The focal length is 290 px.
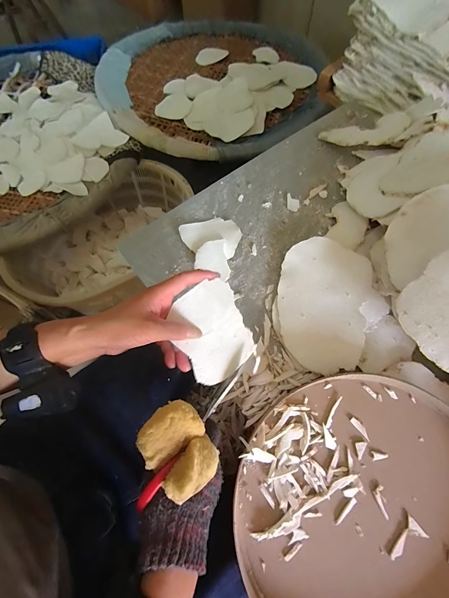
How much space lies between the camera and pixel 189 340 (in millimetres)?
333

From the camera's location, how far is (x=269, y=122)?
96.9 centimetres

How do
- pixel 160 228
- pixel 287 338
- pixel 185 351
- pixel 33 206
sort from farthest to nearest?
pixel 33 206, pixel 160 228, pixel 287 338, pixel 185 351

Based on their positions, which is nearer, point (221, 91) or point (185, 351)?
point (185, 351)

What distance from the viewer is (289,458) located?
359 mm

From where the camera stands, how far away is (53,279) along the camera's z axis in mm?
979

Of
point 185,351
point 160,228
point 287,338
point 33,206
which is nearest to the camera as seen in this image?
point 185,351

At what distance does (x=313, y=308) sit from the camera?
16.50 inches

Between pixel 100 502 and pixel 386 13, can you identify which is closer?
pixel 100 502

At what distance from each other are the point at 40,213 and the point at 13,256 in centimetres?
15.2

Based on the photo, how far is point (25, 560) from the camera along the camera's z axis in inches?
8.06

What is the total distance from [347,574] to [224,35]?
1.688m

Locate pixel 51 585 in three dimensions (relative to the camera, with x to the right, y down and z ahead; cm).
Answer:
(-13.1, 21.7, 21.8)

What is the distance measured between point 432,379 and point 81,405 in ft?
1.562

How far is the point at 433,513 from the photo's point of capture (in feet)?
1.093

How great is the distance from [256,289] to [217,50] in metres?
1.234

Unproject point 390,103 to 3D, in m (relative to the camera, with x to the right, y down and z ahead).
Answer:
(0.352, -0.414, 0.610)

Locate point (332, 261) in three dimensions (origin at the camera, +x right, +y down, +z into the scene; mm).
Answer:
(164, -57, 437)

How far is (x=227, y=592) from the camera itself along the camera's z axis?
13.24 inches

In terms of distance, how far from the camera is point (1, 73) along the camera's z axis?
1214 mm

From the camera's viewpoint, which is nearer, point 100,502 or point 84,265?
point 100,502

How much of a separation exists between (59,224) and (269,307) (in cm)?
71.9

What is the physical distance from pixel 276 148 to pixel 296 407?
481mm
